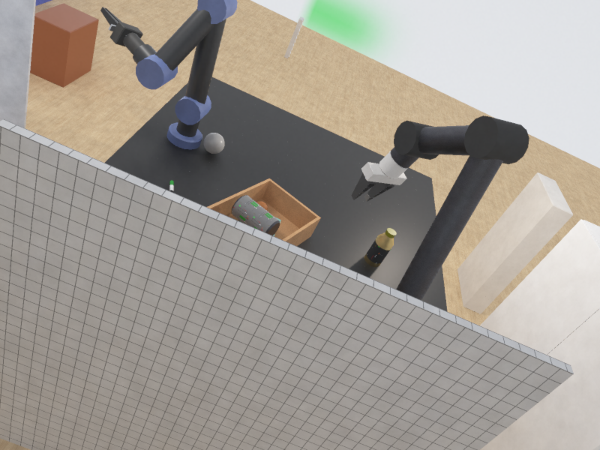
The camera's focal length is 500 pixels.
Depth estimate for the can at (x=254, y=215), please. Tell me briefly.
130 cm.

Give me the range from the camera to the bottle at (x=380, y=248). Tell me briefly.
147 cm, roughly.

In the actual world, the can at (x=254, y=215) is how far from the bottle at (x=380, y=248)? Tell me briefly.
Around 40 cm.

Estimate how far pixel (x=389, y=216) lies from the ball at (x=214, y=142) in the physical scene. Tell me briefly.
Just about 66 cm.

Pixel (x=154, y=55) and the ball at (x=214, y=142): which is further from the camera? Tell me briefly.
Probably the ball at (x=214, y=142).

